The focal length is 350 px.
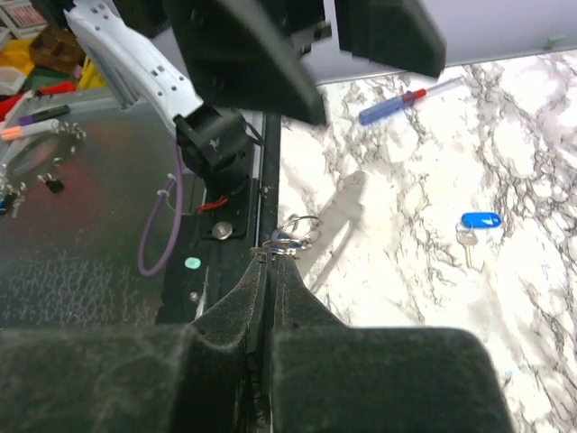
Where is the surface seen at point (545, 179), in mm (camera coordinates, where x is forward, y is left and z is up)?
(472, -345, 54)

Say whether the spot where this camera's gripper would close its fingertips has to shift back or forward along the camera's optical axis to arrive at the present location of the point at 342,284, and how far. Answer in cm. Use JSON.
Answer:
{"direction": "forward", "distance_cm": 29.0}

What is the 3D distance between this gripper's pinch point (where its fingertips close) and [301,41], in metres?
0.134

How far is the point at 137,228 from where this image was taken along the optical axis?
54.4cm

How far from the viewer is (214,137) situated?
1.432 feet

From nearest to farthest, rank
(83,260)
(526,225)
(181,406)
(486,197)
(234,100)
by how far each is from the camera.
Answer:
(181,406) → (234,100) → (526,225) → (486,197) → (83,260)

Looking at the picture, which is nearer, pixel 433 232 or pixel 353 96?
pixel 433 232

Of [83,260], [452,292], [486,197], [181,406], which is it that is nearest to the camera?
[181,406]

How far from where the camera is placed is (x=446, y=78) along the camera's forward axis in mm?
619

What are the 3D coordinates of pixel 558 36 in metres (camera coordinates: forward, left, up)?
(0.646, -0.494, 0.337)

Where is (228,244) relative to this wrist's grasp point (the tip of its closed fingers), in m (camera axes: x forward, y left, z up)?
(0.351, 0.083, -0.017)

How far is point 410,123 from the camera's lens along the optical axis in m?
0.573

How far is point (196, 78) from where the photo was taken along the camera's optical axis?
177 millimetres

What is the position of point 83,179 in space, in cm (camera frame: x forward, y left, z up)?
(63.2, 37.5, 7.2)

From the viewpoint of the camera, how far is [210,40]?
0.160 metres

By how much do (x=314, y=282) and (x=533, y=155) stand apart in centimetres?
36.2

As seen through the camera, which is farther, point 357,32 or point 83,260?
point 83,260

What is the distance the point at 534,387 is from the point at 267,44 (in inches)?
15.76

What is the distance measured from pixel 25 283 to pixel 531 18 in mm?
949

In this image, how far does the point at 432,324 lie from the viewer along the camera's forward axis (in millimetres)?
394

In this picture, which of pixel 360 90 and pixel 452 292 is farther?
pixel 360 90

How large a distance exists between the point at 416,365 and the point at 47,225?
69.2cm

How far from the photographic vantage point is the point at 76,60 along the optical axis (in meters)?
1.954

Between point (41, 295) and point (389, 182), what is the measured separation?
0.532m

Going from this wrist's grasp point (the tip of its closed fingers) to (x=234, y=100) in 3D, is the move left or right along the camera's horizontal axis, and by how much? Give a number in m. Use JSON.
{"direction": "left", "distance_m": 0.022}

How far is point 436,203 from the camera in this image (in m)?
0.480

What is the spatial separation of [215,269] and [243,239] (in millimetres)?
57
